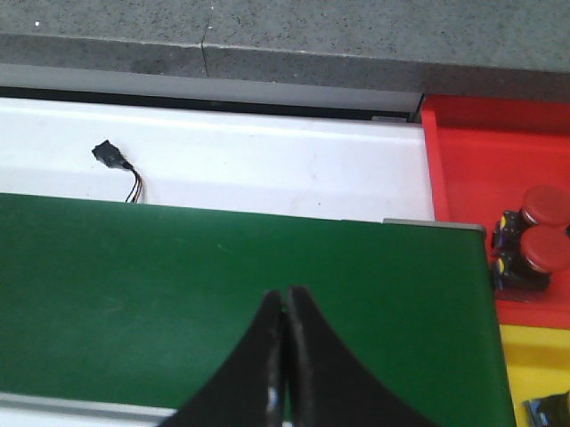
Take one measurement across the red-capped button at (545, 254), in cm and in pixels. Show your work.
Actual size ≈ 3.5 cm
Edges: (545, 225), (545, 270)
Apparent size = 270 − 225 = 45 px
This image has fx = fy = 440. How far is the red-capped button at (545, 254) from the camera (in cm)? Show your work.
Distance from the camera = focal length × actual size ÷ apparent size = 440 × 3.5 ÷ 45 = 34.2 cm
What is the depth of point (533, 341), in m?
0.328
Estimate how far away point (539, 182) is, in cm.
44.0
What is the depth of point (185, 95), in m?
0.493
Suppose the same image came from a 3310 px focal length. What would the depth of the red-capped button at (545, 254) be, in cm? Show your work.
Distance from the camera = focal length × actual size ÷ apparent size = 3310 × 3.5 ÷ 45 = 257.4 cm
